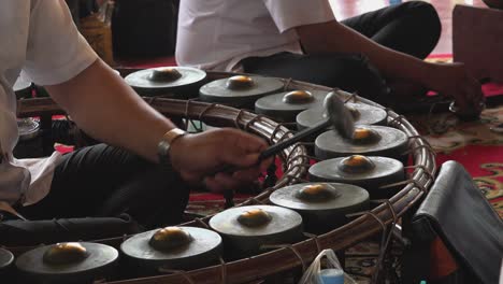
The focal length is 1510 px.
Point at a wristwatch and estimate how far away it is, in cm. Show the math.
Pixel: (167, 144)
Edges: (159, 161), (176, 128)
Span in pixels = sqrt((176 - 159)^2 + (161 - 128)^2) = 37 px
Actual span: about 6.1 cm
Depth = focal length * actual span / span in pixels = 1510 * 6.1 / 37 = 248.9 cm
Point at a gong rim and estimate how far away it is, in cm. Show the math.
Pixel: (176, 255)
Edges: (121, 251), (221, 244)
Span in pixels = sqrt((221 - 121)^2 + (251 - 244)^2) = 100 px
Actual span: about 13.5 cm
Depth = focal length * actual span / span in pixels = 1510 * 13.5 / 100 = 203.8 cm
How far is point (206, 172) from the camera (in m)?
2.403
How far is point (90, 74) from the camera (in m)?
2.569
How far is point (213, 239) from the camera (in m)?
2.070
